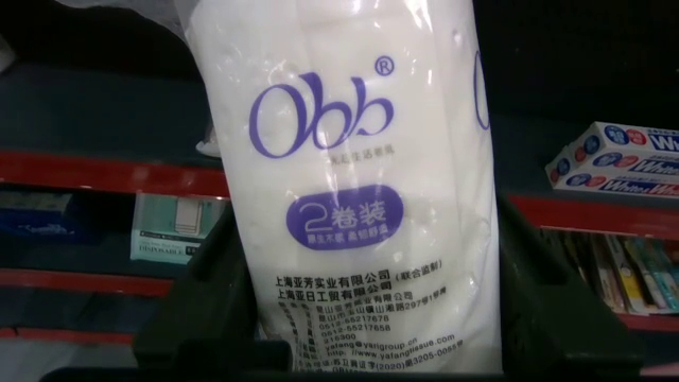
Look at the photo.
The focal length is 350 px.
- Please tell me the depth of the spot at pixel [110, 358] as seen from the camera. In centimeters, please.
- Measured from the camera, the spot at pixel [110, 358] is 103.3 centimeters away.
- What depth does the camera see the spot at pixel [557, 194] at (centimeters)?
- In this image, the depth of the spot at pixel [557, 194] is roughly 41.2 centimeters.
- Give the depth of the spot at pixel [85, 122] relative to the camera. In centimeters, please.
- The spot at pixel [85, 122] sits 40.8 centimeters from the camera.
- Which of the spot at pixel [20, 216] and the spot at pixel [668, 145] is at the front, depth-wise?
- Of the spot at pixel [20, 216] and the spot at pixel [668, 145], nearest the camera position is the spot at pixel [668, 145].
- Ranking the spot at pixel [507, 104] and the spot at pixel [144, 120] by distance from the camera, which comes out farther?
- From the camera's viewpoint, the farther of the spot at pixel [507, 104] and the spot at pixel [144, 120] is the spot at pixel [507, 104].
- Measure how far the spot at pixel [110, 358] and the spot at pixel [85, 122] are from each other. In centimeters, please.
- Measured in 3D, the distance from the spot at pixel [110, 358] to the spot at pixel [85, 122] is 92.8 centimeters.
